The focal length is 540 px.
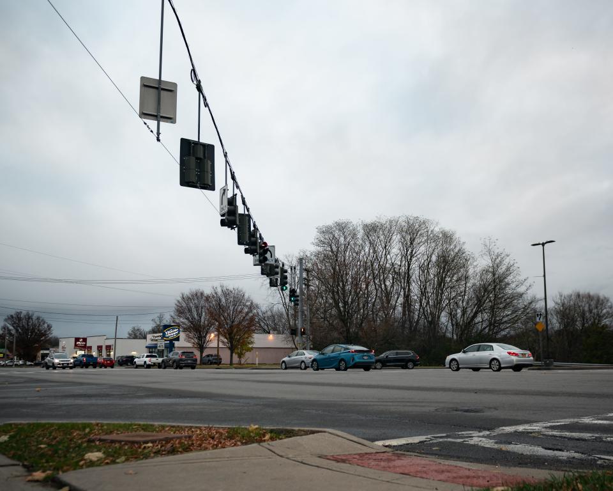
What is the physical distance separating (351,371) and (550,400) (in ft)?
59.3

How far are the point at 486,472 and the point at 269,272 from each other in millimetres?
20794

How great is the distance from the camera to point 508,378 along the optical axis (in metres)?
18.0

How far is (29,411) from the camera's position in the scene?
1114 centimetres

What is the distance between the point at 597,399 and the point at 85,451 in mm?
10226

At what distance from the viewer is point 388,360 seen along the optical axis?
40.6m

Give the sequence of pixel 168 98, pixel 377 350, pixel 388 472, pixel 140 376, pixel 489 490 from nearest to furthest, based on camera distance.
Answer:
pixel 489 490
pixel 388 472
pixel 168 98
pixel 140 376
pixel 377 350

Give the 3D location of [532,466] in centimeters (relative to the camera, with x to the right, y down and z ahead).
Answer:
(229, 224, 549)

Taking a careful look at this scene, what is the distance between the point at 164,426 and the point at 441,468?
4.23 meters

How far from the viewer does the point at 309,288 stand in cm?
5303

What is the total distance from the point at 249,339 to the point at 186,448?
72.5 metres

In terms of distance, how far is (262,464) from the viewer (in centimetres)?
519

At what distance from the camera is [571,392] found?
1297 centimetres

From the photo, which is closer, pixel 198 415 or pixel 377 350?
pixel 198 415

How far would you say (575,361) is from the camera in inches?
2574

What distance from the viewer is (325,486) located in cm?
438

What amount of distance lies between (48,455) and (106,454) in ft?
2.15

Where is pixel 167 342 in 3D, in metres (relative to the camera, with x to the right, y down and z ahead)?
(-17.48, 12.26, 68.25)

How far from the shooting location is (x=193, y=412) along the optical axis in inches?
413

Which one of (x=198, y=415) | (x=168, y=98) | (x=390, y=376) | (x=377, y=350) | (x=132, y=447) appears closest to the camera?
(x=132, y=447)

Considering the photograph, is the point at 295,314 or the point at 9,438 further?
the point at 295,314

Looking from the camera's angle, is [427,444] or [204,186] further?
[204,186]

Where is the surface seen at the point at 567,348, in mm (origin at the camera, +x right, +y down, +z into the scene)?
(35873, 14060, 74375)
